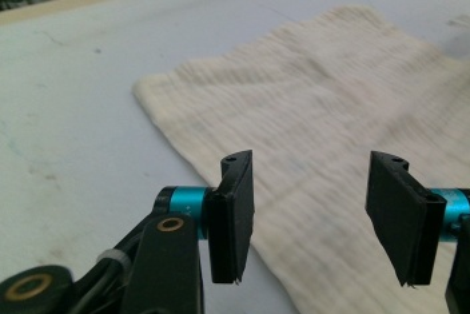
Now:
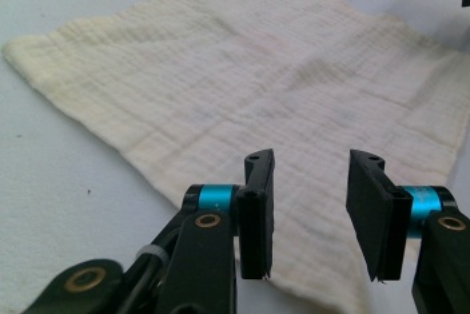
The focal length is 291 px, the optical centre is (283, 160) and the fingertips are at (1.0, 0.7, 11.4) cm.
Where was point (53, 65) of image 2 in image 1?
[170, 104]
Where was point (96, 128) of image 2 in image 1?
[204, 172]
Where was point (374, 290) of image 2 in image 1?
out of view
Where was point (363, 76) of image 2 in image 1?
[450, 136]
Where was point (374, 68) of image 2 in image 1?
[461, 126]
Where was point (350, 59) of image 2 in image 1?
[437, 114]
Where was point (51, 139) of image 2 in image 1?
[169, 179]
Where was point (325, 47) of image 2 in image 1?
[412, 97]
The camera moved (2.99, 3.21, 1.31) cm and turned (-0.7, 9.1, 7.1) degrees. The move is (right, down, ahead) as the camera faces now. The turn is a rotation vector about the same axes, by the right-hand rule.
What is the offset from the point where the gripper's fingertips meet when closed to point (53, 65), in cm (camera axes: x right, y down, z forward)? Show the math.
Match in image 1: (170, 104)
Lens distortion: small
Without the rotation = (170, 104) rotated by (0.7, -9.1, -7.1) degrees = (106, 114)
Disparity in x = 106 - 53 = 53 px
Pixels from centre = 106 - 283 = -177 px
Depth = (focal length * move right - pixels from centre * move ahead) / disparity = (291 * 2.99 - (-177) * 1.31) / 53 = (870.09 - (-231.87)) / 53 = 1101.96 / 53 = 20.8 cm
Right of the camera ≈ -16.7 cm
Down from the camera ≈ -6.9 cm
Offset = (right, down, depth) - fingertips = (-16.7, -6.9, 20.8) - (1.0, 0.7, 11.4) = (-17.7, -7.6, 9.4) cm
Between the fingers? no
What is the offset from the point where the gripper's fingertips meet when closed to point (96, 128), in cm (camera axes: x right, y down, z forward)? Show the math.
Match in image 1: (204, 172)
Lens distortion: small
Without the rotation = (204, 172) rotated by (0.7, -9.1, -7.1) degrees = (154, 182)
Disparity in x = 154 - 96 = 58 px
Pixels from centre = 154 - 283 = -129 px
Depth = (focal length * move right - pixels from centre * move ahead) / disparity = (291 * 2.99 - (-129) * 1.31) / 58 = (870.09 - (-168.99)) / 58 = 1039.08 / 58 = 17.9 cm
Right of the camera = (x - centre x) * depth / focal length = (96 - 283) * 17.9 / 291 = -11.5 cm
Down from the camera = (y - centre y) * depth / focal length = (128 - 160) * 17.9 / 291 = -2.0 cm
Offset = (right, down, depth) - fingertips = (-11.5, -2.0, 17.9) - (1.0, 0.7, 11.4) = (-12.5, -2.7, 6.5) cm
Between the fingers? no
